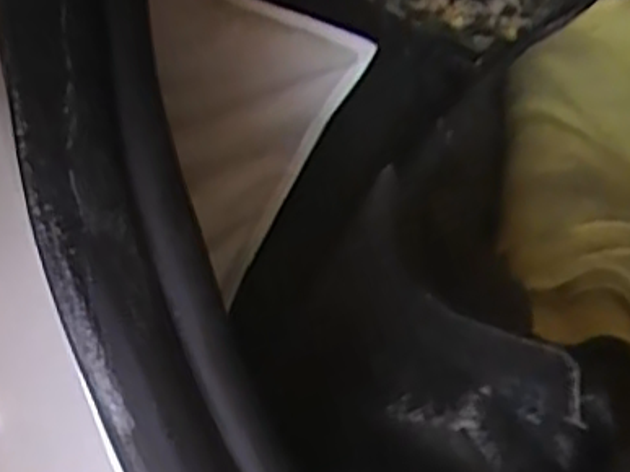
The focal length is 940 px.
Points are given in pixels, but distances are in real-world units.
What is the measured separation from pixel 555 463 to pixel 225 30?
180 mm

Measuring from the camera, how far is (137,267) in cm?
17.0

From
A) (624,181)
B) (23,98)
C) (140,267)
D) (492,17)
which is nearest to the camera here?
(23,98)

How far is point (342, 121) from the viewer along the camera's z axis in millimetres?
368

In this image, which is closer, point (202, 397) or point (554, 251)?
point (202, 397)

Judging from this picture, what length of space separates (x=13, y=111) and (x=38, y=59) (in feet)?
0.04

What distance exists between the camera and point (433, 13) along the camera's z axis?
35.2cm

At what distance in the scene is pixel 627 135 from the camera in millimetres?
498

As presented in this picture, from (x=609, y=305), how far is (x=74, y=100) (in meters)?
0.28

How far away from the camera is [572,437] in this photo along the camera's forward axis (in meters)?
0.25

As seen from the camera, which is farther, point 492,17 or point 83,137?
point 492,17

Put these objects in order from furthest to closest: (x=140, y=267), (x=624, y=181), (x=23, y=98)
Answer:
(x=624, y=181), (x=140, y=267), (x=23, y=98)

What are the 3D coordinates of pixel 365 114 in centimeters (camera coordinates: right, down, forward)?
(2.0, -4.8, 37.2)

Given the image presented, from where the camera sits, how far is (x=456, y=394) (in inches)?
9.02

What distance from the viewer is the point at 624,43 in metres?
0.55

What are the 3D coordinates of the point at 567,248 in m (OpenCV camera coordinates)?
(0.099, 0.005, 0.368)

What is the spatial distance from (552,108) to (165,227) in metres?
0.36

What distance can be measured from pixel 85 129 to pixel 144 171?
0.02 meters

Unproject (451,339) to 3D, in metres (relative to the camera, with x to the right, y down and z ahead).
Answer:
(0.033, 0.025, 0.224)

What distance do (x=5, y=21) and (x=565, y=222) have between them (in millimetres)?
282

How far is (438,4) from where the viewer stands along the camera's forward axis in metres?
0.35

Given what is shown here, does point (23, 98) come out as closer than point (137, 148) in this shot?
Yes

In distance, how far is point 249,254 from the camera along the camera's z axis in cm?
36.4
